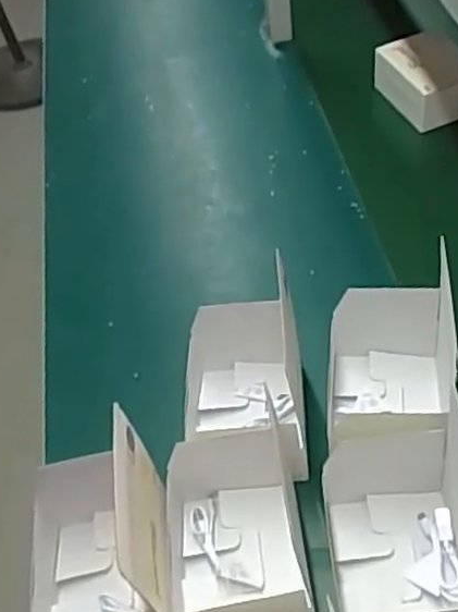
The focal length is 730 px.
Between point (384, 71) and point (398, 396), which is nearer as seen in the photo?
point (398, 396)

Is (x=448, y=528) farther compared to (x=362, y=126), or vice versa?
(x=362, y=126)

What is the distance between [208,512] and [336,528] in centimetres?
12.5

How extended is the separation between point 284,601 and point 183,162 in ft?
2.243

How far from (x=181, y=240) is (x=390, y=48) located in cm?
42.8

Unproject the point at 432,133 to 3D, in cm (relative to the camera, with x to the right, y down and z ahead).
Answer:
(31.7, -26.9, 111.6)

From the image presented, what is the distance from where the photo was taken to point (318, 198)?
1.006 meters

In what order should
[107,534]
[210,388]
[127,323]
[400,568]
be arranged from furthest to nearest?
[127,323] > [210,388] > [107,534] > [400,568]

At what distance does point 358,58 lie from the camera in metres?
1.106

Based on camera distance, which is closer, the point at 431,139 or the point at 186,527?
the point at 186,527

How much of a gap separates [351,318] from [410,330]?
0.074 m

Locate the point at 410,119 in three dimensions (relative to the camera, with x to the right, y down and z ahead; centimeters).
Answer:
(27.5, -28.3, 108.7)

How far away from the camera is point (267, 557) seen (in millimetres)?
698

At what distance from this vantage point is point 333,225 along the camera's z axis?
0.996 m

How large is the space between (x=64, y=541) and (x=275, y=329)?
0.296 metres

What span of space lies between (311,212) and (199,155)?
20.2 centimetres

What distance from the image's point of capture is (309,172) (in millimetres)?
1042

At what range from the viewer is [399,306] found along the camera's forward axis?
0.763 m

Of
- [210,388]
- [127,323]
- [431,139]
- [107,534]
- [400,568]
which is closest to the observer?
[400,568]

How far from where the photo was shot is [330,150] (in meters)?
1.046

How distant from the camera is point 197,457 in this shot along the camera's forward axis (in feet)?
2.280

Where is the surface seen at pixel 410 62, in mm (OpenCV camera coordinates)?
(272, -364, 1070)

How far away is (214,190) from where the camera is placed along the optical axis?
1.052 metres
